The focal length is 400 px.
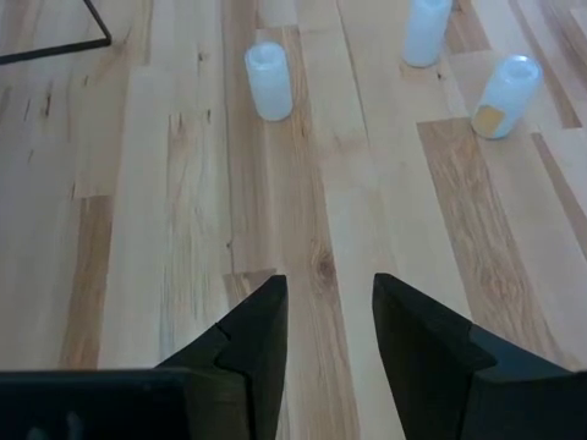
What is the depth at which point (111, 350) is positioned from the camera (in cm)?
27.9

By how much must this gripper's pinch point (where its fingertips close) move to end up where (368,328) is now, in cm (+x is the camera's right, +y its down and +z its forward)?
(4.2, 5.4, 16.3)

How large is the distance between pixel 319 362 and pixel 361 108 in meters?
0.221

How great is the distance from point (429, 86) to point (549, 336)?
0.752ft

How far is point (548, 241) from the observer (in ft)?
0.950

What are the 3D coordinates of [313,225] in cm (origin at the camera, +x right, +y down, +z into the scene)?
(1.6, 0.4, 31.0)

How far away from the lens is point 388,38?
0.393 metres

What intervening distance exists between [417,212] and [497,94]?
0.104m

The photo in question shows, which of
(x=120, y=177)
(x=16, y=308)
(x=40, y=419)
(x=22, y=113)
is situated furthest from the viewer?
(x=22, y=113)

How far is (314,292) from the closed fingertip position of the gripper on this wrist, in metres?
0.180

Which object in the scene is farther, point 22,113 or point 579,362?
point 22,113

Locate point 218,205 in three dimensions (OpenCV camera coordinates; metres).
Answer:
(-0.061, -0.011, 0.324)

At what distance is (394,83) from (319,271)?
19.4 centimetres

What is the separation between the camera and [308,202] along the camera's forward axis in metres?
0.320

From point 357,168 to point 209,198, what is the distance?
125mm

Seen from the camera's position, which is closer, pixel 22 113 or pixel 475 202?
pixel 475 202

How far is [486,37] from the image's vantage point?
383mm

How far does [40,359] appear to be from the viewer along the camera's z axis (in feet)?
0.919

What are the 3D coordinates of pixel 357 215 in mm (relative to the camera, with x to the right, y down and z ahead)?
(50, -3, 311)

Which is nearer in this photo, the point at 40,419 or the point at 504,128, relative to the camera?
the point at 40,419

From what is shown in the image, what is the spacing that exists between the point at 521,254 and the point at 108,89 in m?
0.398

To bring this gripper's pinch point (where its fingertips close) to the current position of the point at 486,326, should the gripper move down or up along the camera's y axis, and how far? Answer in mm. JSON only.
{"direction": "down", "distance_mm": 52}

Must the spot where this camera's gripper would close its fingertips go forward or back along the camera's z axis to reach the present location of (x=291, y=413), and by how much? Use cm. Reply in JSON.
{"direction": "forward", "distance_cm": 14.3}

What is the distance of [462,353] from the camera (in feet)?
0.207

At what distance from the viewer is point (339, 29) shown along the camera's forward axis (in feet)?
1.326

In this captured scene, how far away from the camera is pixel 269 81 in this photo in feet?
1.036

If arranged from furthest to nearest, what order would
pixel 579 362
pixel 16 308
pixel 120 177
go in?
1. pixel 120 177
2. pixel 16 308
3. pixel 579 362
